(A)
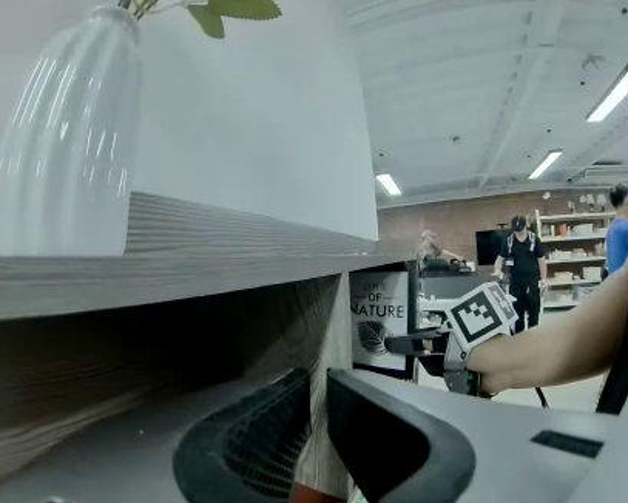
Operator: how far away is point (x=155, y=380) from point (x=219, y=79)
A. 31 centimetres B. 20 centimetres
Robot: A
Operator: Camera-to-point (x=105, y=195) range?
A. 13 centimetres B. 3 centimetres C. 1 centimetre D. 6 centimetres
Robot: A
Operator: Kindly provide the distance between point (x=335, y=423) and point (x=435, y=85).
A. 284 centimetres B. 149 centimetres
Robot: A
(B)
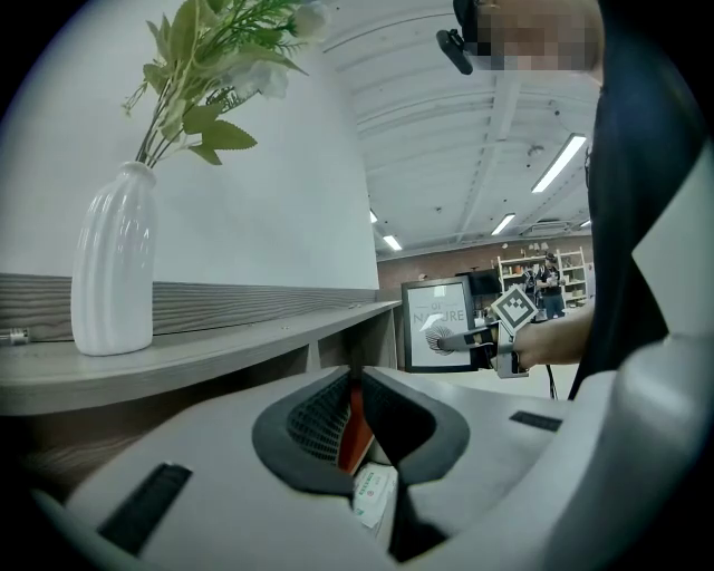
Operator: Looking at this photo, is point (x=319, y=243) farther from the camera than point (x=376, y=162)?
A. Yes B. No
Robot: B
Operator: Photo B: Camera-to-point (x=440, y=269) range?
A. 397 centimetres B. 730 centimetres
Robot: A
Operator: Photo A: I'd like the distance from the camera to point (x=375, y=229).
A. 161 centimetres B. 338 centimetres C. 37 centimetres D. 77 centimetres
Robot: D
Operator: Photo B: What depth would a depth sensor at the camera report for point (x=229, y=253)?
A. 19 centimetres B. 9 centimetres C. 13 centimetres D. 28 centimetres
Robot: A
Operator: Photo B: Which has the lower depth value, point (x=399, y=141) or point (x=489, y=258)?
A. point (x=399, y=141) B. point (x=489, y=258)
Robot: A
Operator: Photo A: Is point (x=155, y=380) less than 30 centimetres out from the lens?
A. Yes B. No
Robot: A
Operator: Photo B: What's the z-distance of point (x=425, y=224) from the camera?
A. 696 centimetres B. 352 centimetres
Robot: B
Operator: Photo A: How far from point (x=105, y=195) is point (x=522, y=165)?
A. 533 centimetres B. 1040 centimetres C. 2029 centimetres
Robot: A
